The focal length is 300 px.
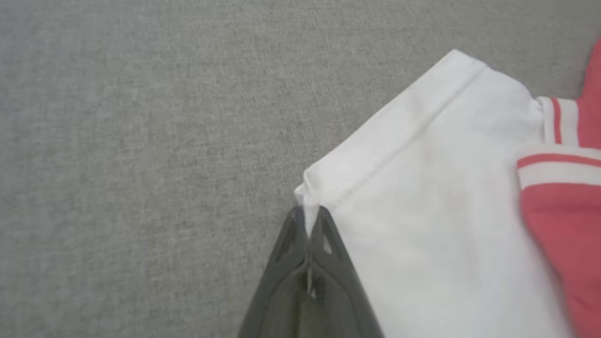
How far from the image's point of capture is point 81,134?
0.334ft

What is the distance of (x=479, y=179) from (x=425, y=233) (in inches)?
1.39

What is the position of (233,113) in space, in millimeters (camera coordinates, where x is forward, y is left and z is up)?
(115, 25, 21)

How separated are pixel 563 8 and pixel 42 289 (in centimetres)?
32.8

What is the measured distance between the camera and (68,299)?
0.08 metres

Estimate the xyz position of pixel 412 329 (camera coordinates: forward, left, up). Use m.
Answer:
(0.088, -0.034, -0.049)

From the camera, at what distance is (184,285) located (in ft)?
0.28

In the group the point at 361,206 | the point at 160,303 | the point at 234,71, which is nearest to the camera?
the point at 160,303

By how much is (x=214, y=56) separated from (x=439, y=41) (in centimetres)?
11.5

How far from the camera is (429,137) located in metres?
0.12

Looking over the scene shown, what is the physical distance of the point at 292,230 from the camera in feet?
0.29

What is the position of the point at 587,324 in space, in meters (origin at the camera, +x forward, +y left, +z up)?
(0.079, -0.084, -0.045)

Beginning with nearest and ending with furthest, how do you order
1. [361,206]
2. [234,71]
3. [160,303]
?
[160,303] < [361,206] < [234,71]

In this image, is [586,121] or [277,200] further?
[586,121]

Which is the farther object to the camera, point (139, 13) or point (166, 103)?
point (139, 13)

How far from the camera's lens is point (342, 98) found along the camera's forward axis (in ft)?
0.42

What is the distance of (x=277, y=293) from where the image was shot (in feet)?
0.22

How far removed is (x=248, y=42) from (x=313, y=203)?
0.264 ft

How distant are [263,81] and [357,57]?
0.05 meters

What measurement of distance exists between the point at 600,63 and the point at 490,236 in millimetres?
148

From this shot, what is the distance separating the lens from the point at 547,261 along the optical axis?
10.3 centimetres

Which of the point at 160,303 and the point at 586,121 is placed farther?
the point at 586,121

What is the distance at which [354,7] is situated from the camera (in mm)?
163
